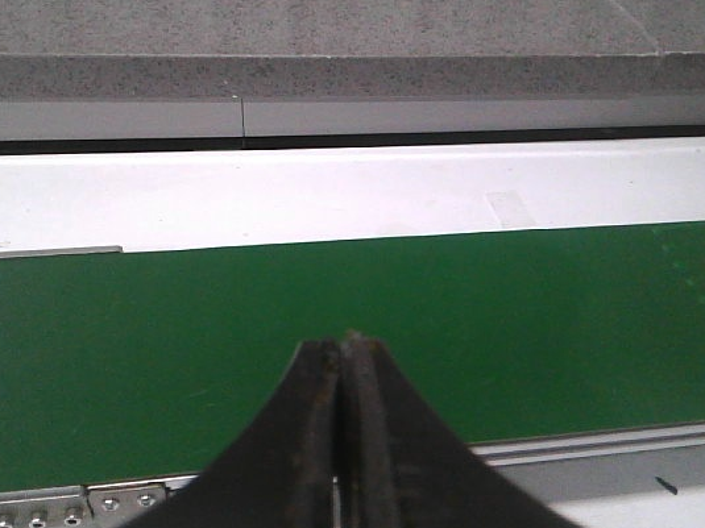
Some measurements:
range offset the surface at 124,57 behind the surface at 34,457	21.2 centimeters
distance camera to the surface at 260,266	39.6 centimeters
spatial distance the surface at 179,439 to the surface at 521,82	43.2 centimeters
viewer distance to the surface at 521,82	57.8 centimeters
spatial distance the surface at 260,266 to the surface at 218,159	21.8 centimeters
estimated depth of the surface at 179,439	31.1 centimeters
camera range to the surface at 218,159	58.0 centimeters
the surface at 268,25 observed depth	56.8 centimeters
